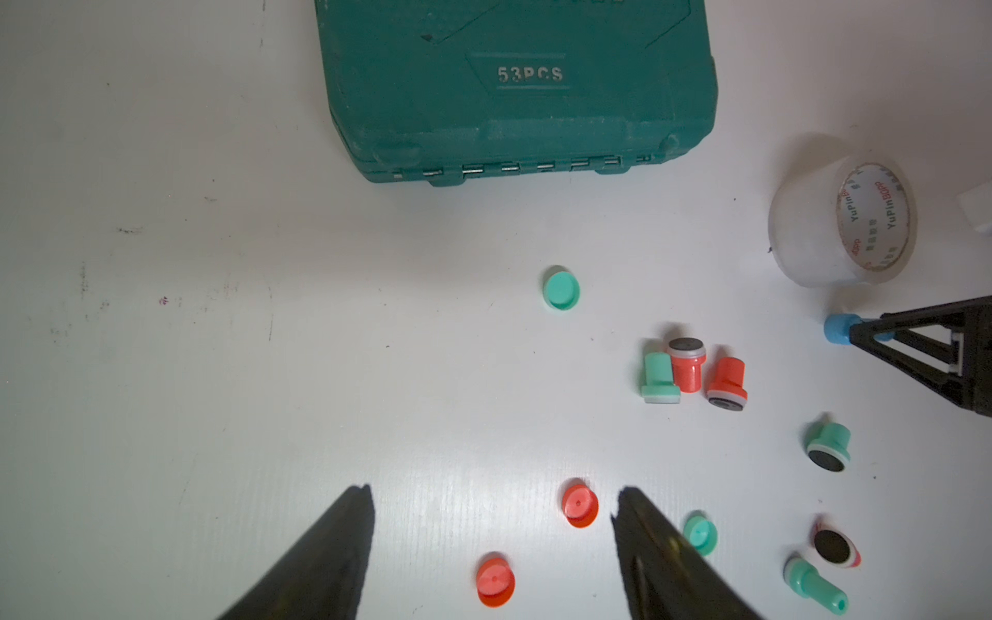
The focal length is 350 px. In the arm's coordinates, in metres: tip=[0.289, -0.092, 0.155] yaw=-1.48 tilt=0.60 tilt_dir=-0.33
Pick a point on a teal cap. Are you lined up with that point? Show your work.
Teal cap: at (561, 290)
Going straight down, the gripper lands at: (437, 404)
Error right in the picture ≈ 0.089 m
Error up in the picture ≈ 0.074 m
Picture right, in the arm's axes = (cos(yaw), sin(yaw)) = (cos(-1.48), sin(-1.48)) = (0.091, -0.996)
Picture up, in the arm's axes = (-sin(yaw), cos(yaw)) = (0.996, 0.091)
Move = error right × picture right + error up × picture up = 0.089 × (0.091, -0.996) + 0.074 × (0.996, 0.091) = (0.082, -0.082) m
New position = tip + move = (0.289, -0.092) + (0.082, -0.082) = (0.371, -0.174) m
Distance to move = √(0.082² + (-0.082)²) = 0.116 m
Lined up (within 0.02 m)? 0.116 ≥ 0.02, so no
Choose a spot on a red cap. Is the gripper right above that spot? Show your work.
Red cap: at (579, 504)
Going straight down, the gripper lands at: (437, 404)
Error right in the picture ≈ 0.104 m
Error up in the picture ≈ -0.072 m
Picture right, in the arm's axes = (cos(yaw), sin(yaw)) = (cos(-1.48), sin(-1.48)) = (0.091, -0.996)
Picture up, in the arm's axes = (-sin(yaw), cos(yaw)) = (0.996, 0.091)
Move = error right × picture right + error up × picture up = 0.104 × (0.091, -0.996) + (-0.072) × (0.996, 0.091) = (-0.062, -0.110) m
New position = tip + move = (0.289, -0.092) + (-0.062, -0.110) = (0.227, -0.202) m
Distance to move = √((-0.062)² + (-0.110)²) = 0.126 m
Lined up (within 0.02 m)? 0.126 ≥ 0.02, so no
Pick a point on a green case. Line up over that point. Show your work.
Green case: at (515, 90)
Going straight down, the gripper lands at: (437, 404)
Error right in the picture ≈ 0.036 m
Error up in the picture ≈ 0.173 m
Picture right, in the arm's axes = (cos(yaw), sin(yaw)) = (cos(-1.48), sin(-1.48)) = (0.091, -0.996)
Picture up, in the arm's axes = (-sin(yaw), cos(yaw)) = (0.996, 0.091)
Move = error right × picture right + error up × picture up = 0.036 × (0.091, -0.996) + 0.173 × (0.996, 0.091) = (0.176, -0.020) m
New position = tip + move = (0.289, -0.092) + (0.176, -0.020) = (0.465, -0.112) m
Distance to move = √(0.176² + (-0.020)²) = 0.177 m
Lined up already (within 0.02 m)? 0.177 ≥ 0.02, so no
